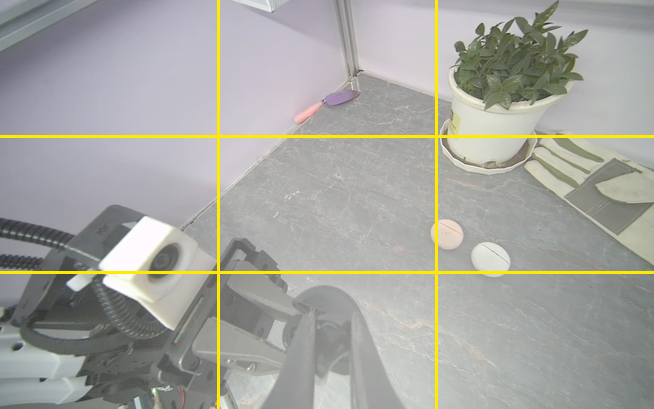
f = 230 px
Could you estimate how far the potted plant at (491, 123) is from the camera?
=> About 36.7 cm
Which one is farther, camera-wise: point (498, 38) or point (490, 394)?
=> Point (498, 38)
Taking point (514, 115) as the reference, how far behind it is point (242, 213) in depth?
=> About 20.3 cm
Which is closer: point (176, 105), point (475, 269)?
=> Point (475, 269)
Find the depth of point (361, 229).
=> About 44.5 cm
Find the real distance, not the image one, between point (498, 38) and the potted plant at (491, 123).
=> About 11.8 cm
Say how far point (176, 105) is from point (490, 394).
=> About 69.1 cm
